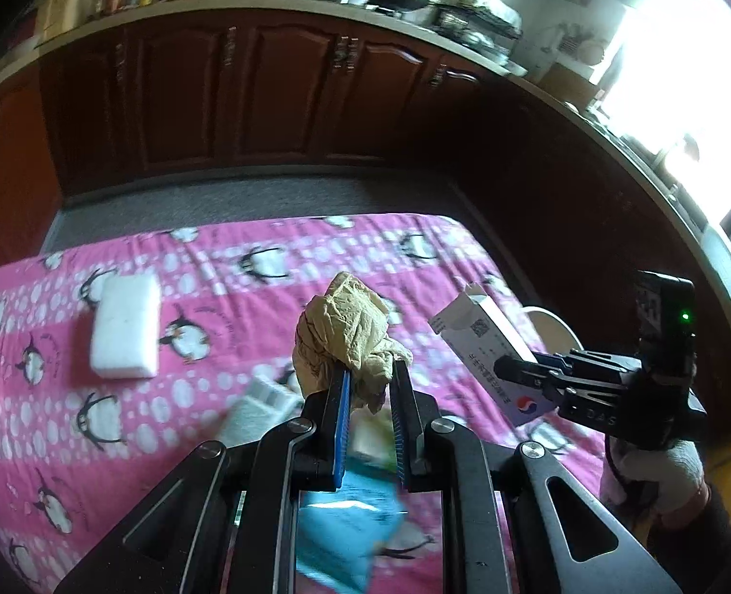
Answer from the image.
**what is distance between the spot at (474,354) and the spot at (170,247)
Answer in cm. Leave out the unit.**
31.7

**Estimate the distance that separates the spot at (283,459) and the spot at (270,142). Answer in cm. Leave out the unit.**
125.1

**please estimate depth for the spot at (556,111)
Answer in cm. Leave out the unit.**
88.3

**How far away does the spot at (474,354) sit from the point where this was shot? Answer in cm. Leave out the unit.**
21.9

